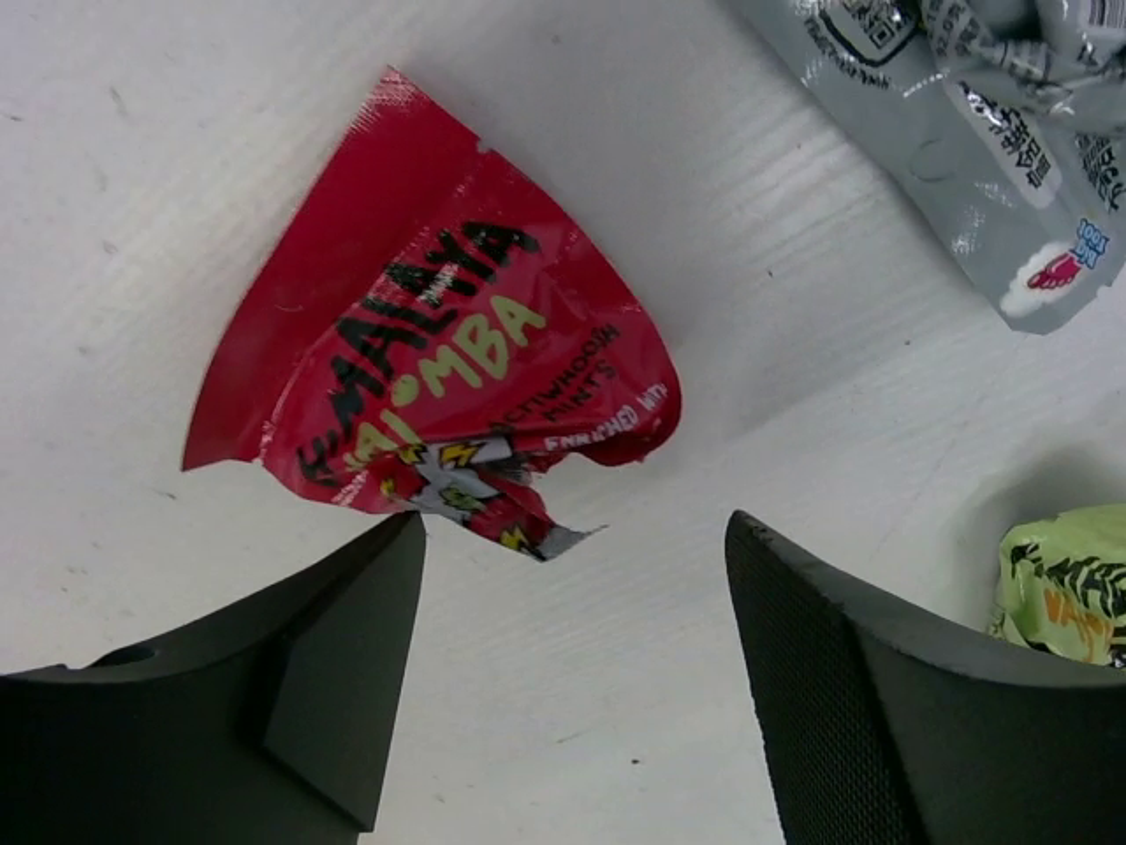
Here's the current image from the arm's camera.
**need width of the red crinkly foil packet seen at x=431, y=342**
~7.6 centimetres.

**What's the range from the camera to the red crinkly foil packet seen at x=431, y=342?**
~13.0 centimetres.

